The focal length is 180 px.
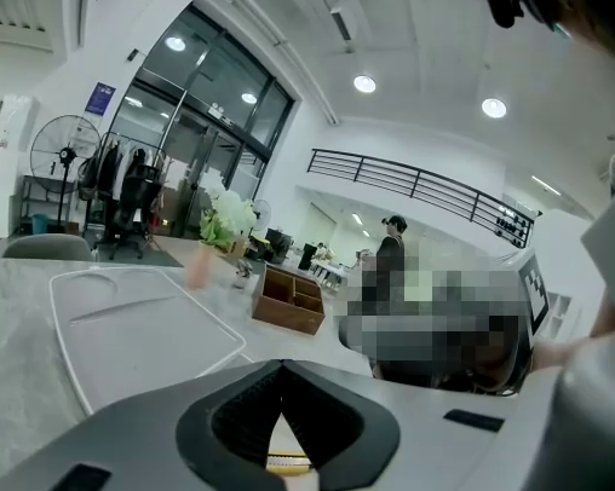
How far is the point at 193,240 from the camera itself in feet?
11.571

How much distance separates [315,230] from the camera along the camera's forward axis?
6.932 metres

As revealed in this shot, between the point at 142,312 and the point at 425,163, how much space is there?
17.709 ft

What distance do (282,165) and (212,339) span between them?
502.5cm

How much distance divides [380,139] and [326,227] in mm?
3784

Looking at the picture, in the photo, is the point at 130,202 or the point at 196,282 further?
the point at 130,202

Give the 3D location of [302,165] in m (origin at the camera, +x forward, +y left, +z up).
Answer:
(5.243, 0.116, 2.356)

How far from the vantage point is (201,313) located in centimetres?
24.0

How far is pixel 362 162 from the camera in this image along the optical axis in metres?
4.644

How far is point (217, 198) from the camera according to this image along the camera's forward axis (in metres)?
0.392

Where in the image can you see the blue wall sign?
[98,98]

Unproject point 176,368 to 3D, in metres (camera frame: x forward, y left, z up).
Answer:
(0.133, 0.133, -0.126)

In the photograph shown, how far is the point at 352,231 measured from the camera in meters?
6.594

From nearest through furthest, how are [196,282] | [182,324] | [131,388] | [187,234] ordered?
[131,388] < [182,324] < [196,282] < [187,234]

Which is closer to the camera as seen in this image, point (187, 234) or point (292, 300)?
point (292, 300)

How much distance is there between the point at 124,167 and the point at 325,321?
3.075 metres

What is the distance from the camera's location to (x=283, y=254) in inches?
190.48

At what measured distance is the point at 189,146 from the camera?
286.6cm
